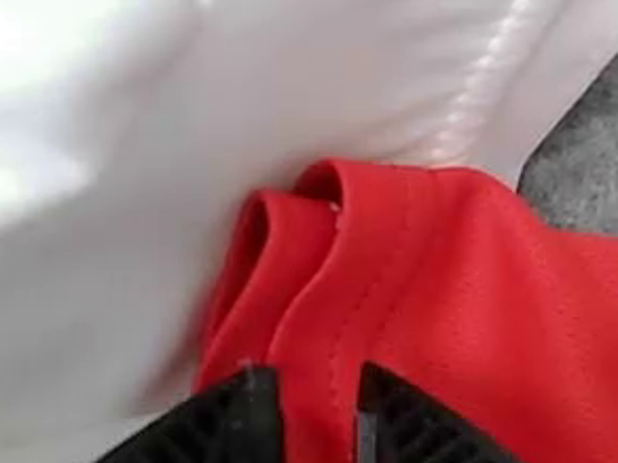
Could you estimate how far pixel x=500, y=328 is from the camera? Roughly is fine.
5 in
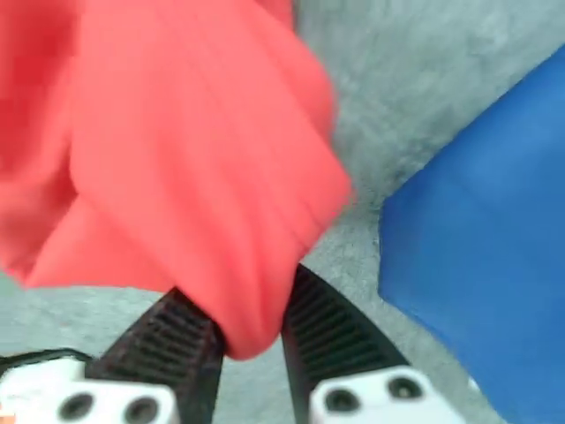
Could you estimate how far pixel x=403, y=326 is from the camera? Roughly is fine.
8 in
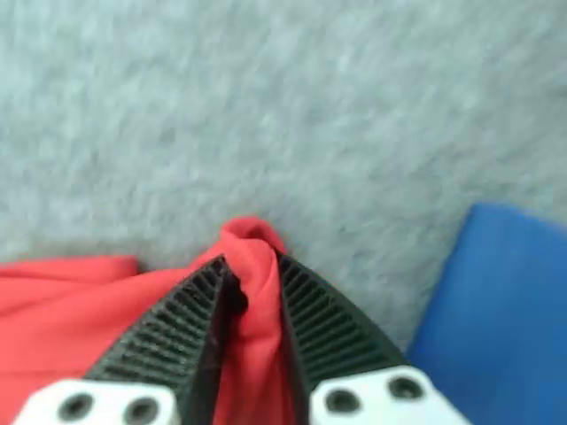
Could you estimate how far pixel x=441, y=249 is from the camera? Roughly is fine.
5 in
